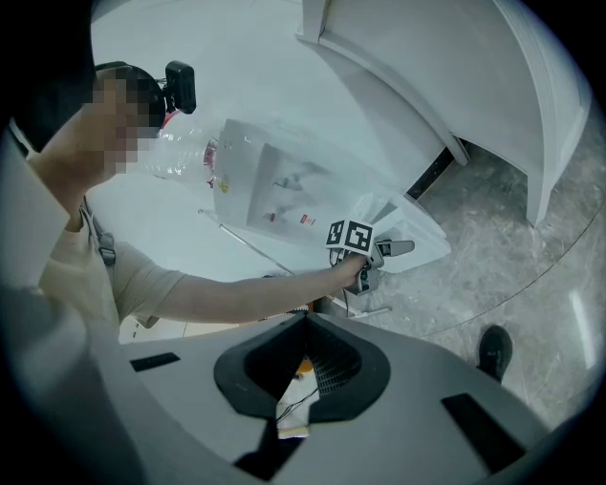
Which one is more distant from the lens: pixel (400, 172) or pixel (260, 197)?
Pixel (400, 172).
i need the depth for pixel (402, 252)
28.5 cm.
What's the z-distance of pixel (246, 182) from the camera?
33.0 cm.
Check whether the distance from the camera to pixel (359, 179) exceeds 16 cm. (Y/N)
Y.
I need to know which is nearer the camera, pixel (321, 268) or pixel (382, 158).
Pixel (382, 158).
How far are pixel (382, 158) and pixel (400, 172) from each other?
11.6 cm.
